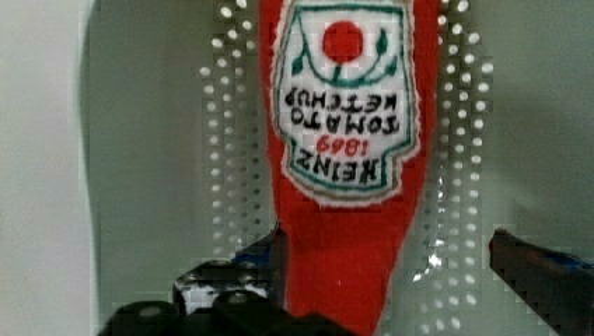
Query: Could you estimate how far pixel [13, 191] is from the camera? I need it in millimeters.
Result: 187 mm.
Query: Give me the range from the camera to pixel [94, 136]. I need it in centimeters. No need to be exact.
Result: 19 cm.
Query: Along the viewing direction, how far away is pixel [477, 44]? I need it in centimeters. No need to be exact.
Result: 18 cm.
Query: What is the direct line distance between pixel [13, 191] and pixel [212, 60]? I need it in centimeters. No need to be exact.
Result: 10 cm.
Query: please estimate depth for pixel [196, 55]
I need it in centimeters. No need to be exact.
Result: 18 cm.
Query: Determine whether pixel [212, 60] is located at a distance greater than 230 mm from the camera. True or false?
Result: False.
